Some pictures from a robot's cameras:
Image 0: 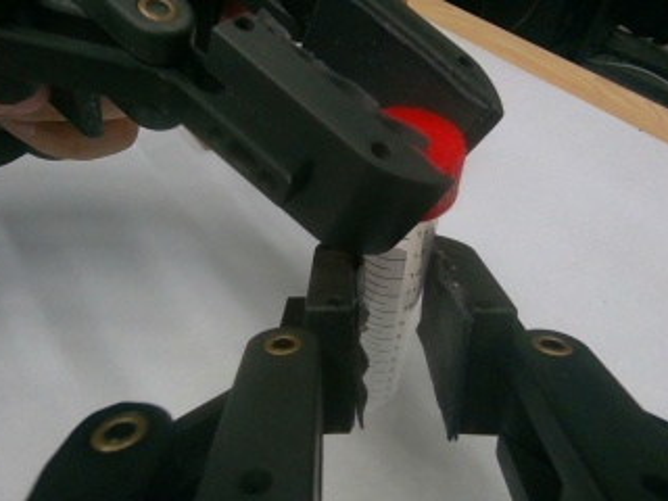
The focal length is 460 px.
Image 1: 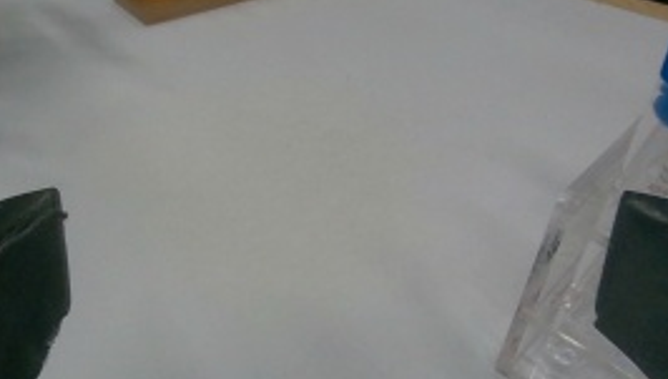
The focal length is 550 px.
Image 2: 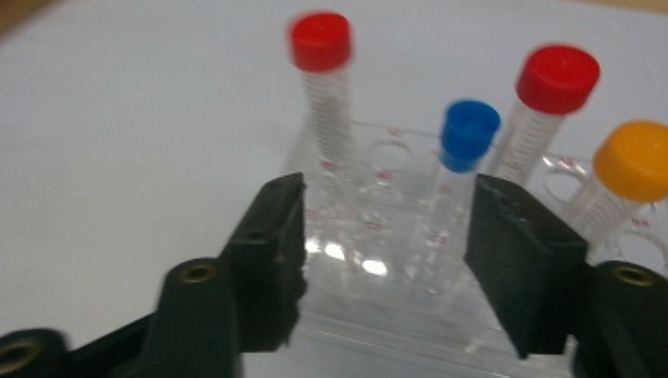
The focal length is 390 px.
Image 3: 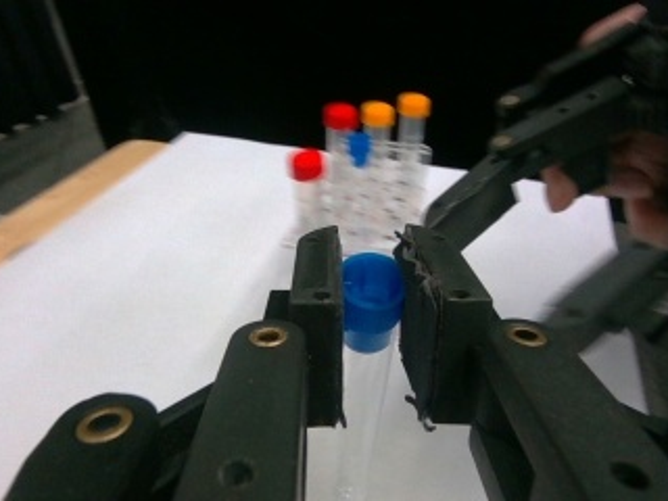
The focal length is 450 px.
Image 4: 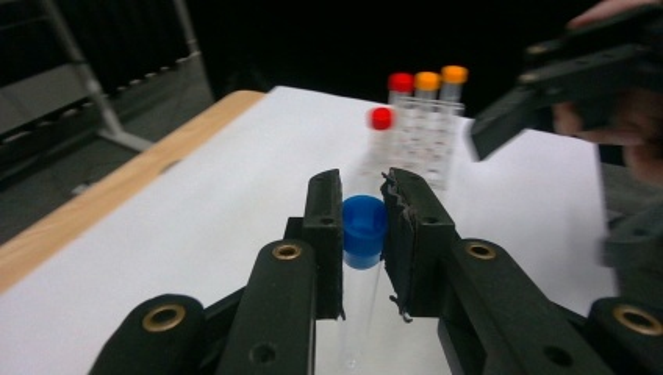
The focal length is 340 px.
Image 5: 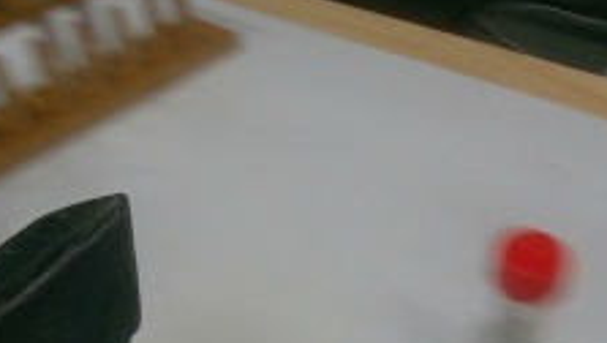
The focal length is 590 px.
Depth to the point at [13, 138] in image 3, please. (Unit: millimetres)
2069mm
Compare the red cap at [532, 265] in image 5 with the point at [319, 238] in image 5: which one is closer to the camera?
the red cap at [532, 265] in image 5
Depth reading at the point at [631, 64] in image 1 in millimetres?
369mm
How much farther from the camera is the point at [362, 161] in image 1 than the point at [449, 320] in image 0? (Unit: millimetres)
192mm
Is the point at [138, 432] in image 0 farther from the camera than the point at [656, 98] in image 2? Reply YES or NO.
NO
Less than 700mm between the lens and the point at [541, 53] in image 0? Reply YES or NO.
YES
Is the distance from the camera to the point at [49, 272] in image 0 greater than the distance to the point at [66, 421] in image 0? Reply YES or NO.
YES
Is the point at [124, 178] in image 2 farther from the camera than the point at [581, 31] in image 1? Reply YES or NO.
NO
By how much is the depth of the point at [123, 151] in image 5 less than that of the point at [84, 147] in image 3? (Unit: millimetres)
1554mm
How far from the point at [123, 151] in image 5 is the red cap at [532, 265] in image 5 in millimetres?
334mm
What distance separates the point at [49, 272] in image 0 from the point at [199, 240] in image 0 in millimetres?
84mm
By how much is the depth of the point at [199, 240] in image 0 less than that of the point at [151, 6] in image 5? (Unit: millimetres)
196mm
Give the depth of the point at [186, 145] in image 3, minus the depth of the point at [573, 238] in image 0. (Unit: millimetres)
278mm
